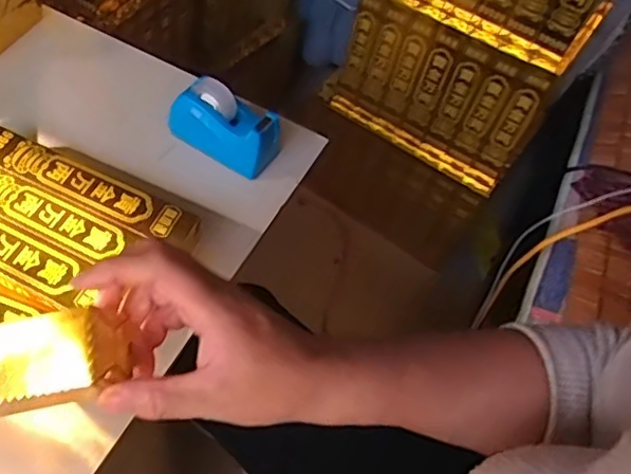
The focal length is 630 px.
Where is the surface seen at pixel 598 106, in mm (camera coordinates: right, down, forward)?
(438, -213, 1094)

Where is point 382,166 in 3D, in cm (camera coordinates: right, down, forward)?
(11.1, -12.9, 116.6)

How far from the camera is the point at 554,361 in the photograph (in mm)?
428

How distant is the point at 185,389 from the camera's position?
0.335 m

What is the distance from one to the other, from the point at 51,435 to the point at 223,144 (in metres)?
0.316

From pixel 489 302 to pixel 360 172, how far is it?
34.6cm

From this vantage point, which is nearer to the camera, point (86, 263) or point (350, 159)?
point (86, 263)

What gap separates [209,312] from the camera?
1.088ft

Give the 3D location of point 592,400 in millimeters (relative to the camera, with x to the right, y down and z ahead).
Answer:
(158, 94, 421)

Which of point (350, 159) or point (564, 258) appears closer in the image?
point (564, 258)

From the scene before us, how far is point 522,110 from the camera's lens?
3.225 feet

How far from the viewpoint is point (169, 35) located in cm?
98.9

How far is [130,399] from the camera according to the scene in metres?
0.331

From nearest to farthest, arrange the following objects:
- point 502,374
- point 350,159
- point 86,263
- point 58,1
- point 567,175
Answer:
1. point 502,374
2. point 86,263
3. point 58,1
4. point 567,175
5. point 350,159

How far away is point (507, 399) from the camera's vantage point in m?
0.415

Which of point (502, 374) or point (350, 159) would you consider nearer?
point (502, 374)

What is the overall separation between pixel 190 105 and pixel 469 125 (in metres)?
0.557

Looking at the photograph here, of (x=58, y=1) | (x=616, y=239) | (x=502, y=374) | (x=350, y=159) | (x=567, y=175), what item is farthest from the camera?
(x=350, y=159)

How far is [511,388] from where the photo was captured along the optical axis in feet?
1.362

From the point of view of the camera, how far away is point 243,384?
348 mm

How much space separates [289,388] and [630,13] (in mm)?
987

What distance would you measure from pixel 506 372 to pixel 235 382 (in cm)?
17.0

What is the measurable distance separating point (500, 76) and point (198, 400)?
2.527 feet
